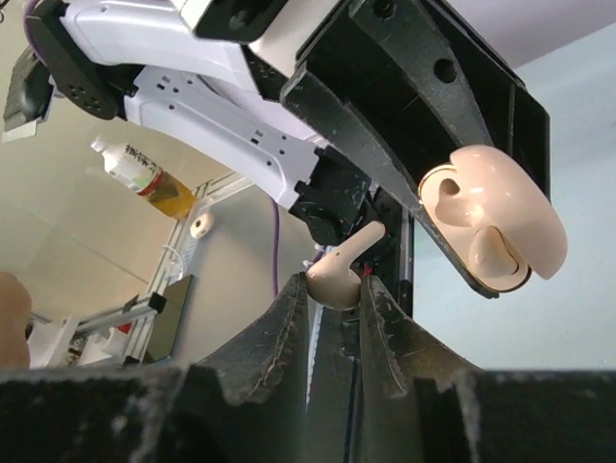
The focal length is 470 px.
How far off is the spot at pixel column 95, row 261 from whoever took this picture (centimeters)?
175.0

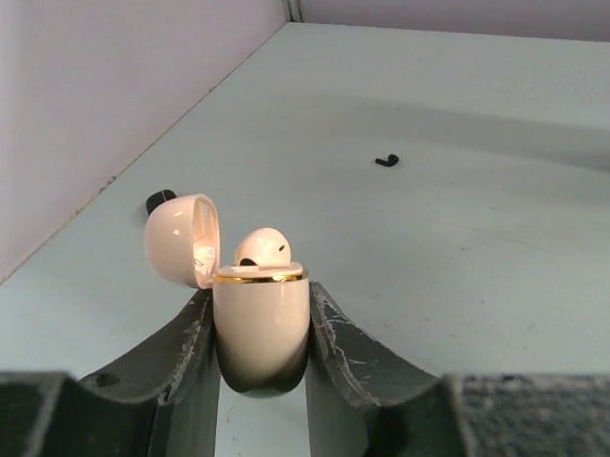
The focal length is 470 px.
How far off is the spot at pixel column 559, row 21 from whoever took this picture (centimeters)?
79.1

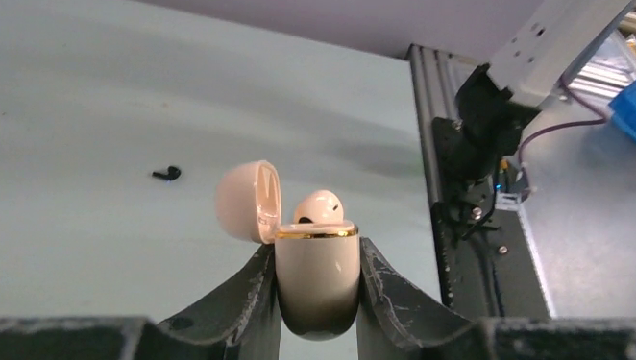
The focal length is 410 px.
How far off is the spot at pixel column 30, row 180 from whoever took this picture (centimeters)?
44.0

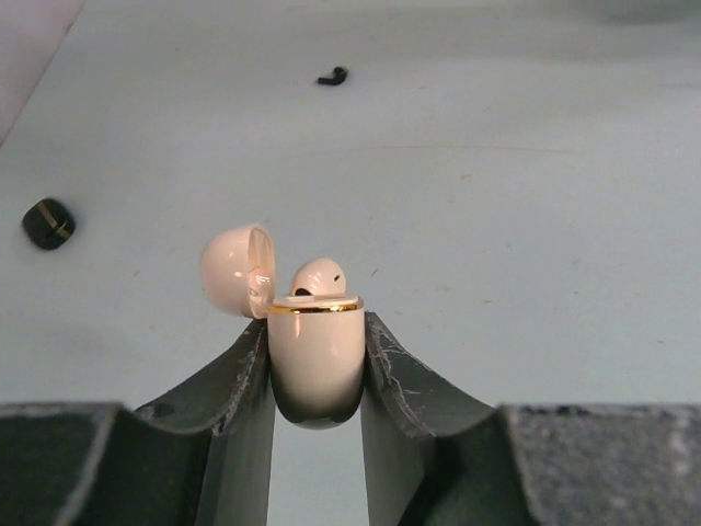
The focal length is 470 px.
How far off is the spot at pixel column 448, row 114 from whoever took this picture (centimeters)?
41.9

